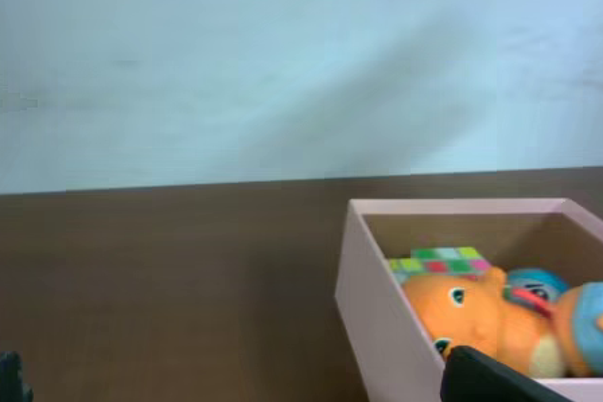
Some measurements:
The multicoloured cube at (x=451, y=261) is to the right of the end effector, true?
Yes.
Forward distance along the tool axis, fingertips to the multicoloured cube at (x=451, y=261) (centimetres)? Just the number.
23.8
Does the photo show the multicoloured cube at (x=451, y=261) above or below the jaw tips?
Above.
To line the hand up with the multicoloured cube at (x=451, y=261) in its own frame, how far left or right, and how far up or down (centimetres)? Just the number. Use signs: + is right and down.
(17.6, 12.0)
